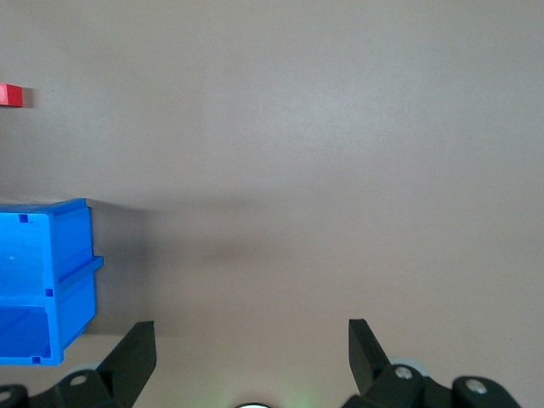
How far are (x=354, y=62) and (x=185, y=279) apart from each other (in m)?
0.518

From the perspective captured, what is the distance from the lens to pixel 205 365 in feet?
2.250

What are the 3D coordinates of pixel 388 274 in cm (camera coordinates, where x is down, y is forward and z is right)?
(13.7, 65.3, 22.7)

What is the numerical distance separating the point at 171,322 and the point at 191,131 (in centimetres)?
38.6

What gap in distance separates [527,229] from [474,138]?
212mm

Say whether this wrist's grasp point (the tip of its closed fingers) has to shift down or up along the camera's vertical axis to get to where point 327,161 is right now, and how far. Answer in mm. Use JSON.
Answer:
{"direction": "up", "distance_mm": 143}

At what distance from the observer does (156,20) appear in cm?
57.3

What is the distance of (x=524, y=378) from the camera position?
69.1 cm

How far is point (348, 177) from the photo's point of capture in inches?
24.43

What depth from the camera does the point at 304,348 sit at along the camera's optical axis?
2.229ft

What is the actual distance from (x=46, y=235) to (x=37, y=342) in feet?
0.704

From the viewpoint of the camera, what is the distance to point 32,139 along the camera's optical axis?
0.607 meters

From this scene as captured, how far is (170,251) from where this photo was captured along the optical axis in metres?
0.644

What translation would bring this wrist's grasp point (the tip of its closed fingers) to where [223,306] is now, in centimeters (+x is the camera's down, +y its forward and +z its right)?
(14.4, 50.0, -9.2)

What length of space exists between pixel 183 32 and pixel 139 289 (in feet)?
1.616

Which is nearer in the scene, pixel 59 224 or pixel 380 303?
pixel 59 224

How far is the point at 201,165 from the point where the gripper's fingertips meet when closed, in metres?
0.489

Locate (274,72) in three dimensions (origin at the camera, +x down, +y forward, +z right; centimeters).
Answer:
(-23.9, 58.9, 0.0)

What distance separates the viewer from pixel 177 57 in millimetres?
584

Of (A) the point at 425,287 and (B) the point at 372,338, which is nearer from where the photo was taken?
(B) the point at 372,338

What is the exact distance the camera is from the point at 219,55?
58.4 cm

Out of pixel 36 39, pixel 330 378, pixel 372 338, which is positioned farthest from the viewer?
pixel 330 378

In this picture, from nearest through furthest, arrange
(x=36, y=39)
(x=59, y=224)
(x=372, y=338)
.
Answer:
(x=372, y=338)
(x=59, y=224)
(x=36, y=39)

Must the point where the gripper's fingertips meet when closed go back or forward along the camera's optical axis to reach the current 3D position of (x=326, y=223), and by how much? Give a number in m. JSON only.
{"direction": "forward", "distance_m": 0.471}

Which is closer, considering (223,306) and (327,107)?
(327,107)

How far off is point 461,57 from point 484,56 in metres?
0.043

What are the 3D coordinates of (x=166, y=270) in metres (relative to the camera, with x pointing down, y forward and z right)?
(0.129, 0.650, -0.214)
